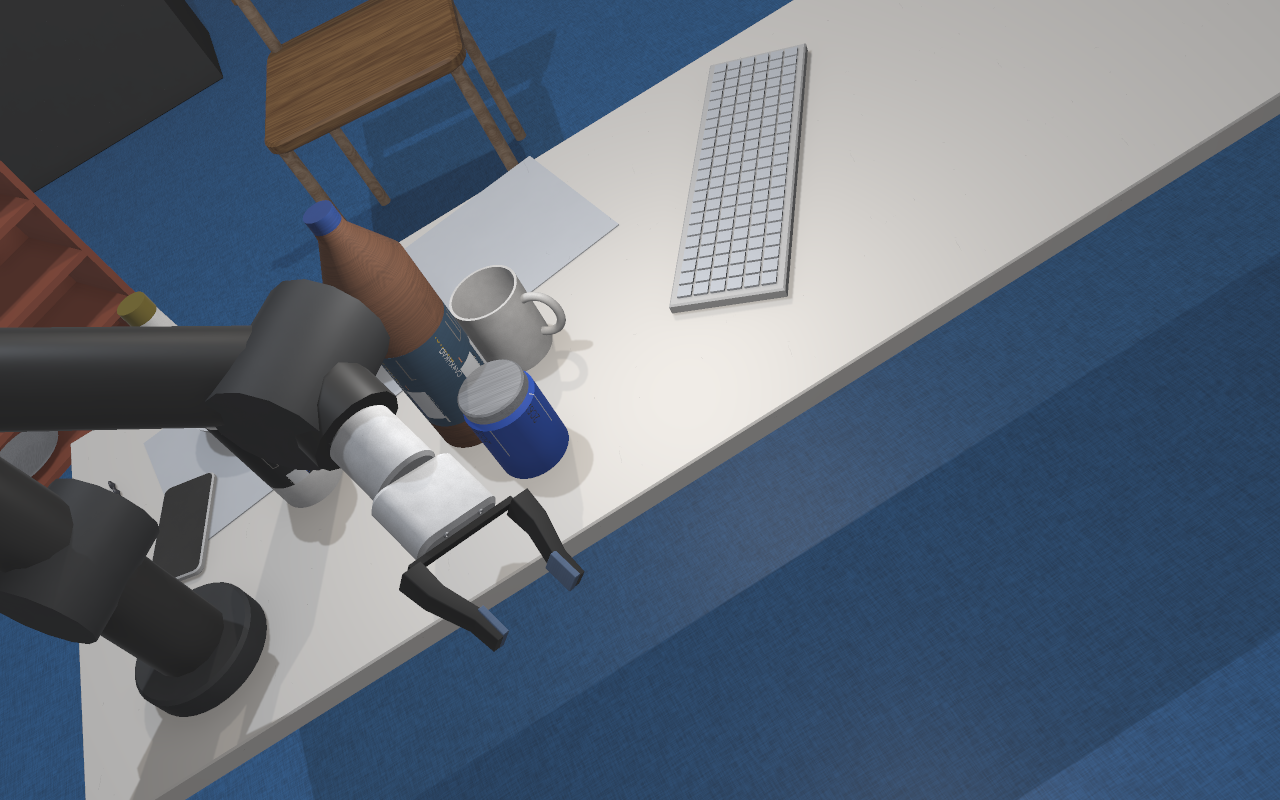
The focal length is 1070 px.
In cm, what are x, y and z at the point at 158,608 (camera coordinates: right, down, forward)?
(-45.2, 19.6, 100.7)

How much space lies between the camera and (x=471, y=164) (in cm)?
266.3

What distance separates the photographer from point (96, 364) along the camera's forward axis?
793mm

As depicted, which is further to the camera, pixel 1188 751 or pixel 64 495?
pixel 1188 751

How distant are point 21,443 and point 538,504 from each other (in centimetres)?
224.0

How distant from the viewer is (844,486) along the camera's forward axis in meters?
1.695

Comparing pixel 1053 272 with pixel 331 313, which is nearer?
pixel 331 313

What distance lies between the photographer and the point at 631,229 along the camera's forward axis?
1.294 meters

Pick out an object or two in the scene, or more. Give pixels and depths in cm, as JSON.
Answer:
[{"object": "keyboard", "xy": [743, 184], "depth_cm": 124.4}, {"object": "jar", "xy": [513, 419], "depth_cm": 103.3}]

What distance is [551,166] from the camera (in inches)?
56.59

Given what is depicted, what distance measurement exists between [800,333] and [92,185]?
9.931 feet

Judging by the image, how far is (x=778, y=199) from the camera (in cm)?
120.6

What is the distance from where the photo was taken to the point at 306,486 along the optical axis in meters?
1.174

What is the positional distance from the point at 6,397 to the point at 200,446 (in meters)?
0.560

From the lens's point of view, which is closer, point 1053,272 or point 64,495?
point 64,495

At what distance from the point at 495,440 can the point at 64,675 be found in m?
1.488

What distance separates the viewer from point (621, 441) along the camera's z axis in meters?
1.091

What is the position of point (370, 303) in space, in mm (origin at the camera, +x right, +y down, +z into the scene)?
(-251, -90, 999)
